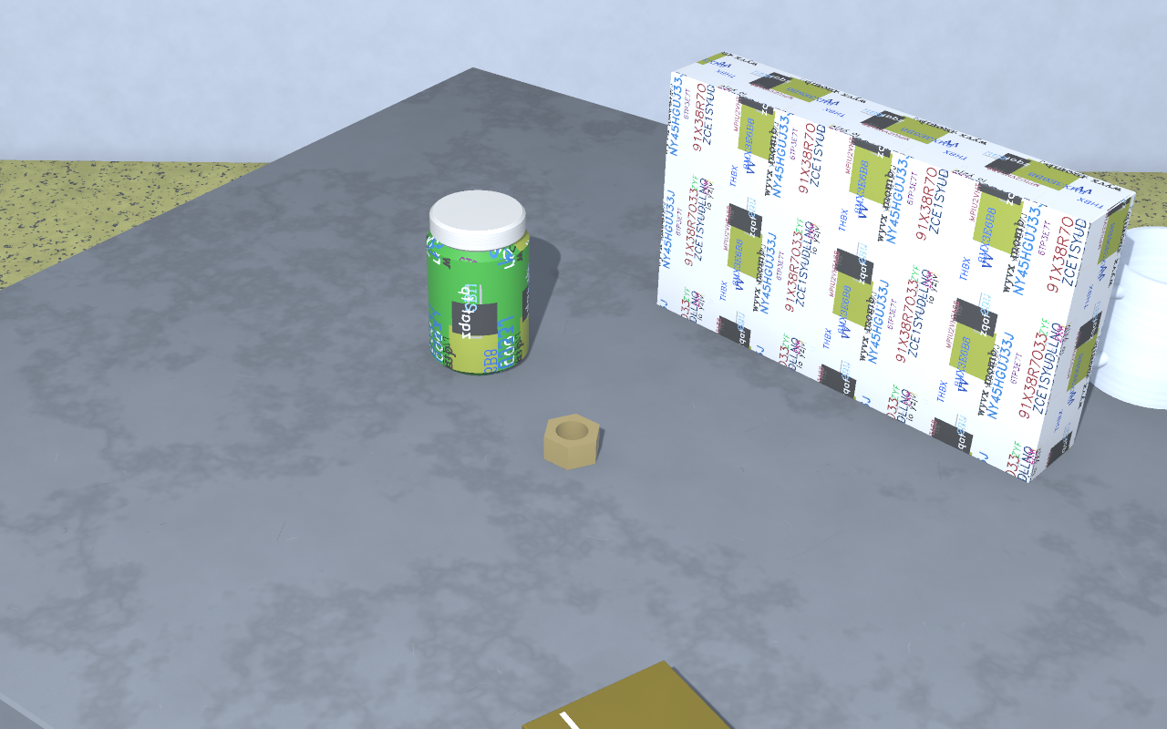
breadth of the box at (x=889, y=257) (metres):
0.187
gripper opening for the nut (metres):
0.033
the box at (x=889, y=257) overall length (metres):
0.305
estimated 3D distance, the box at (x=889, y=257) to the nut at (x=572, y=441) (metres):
0.226
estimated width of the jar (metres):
0.065
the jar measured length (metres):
0.121
